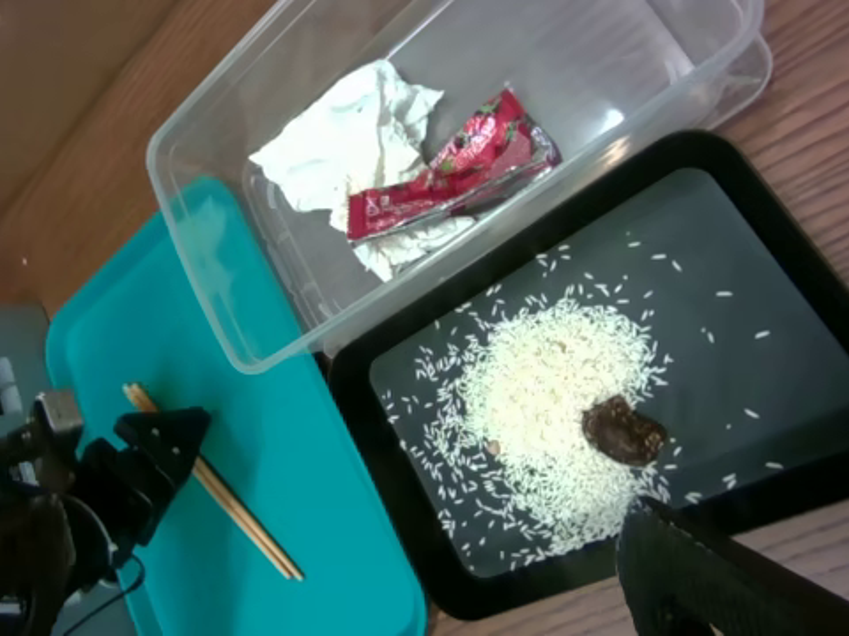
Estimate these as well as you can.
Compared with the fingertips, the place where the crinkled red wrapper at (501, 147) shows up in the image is higher.
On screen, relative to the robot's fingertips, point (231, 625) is lower.
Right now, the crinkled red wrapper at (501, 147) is 307 millimetres from the gripper tips.
